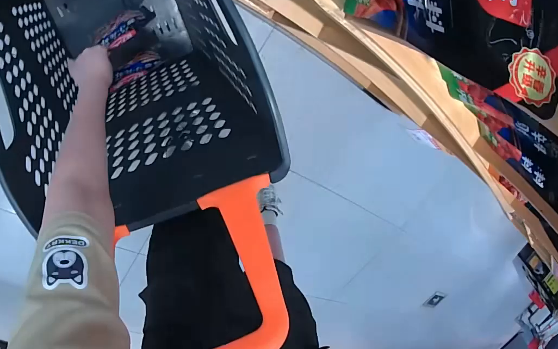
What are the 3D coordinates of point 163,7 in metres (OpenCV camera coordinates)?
(-0.274, -0.443, 0.757)

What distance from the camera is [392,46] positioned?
0.381 metres

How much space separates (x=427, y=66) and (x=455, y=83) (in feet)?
0.154

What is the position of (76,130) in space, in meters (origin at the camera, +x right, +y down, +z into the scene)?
(-0.231, -0.055, 0.333)

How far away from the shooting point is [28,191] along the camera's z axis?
390 mm

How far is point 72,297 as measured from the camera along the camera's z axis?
0.181 metres

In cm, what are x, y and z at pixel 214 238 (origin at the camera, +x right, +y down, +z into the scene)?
(-8.7, 8.8, 44.6)

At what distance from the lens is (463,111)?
465 mm

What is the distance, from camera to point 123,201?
0.457m

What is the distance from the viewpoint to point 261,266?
364 millimetres

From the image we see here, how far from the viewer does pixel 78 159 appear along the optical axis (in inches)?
11.74

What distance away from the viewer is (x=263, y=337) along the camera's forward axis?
310 millimetres

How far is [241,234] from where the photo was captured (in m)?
0.395
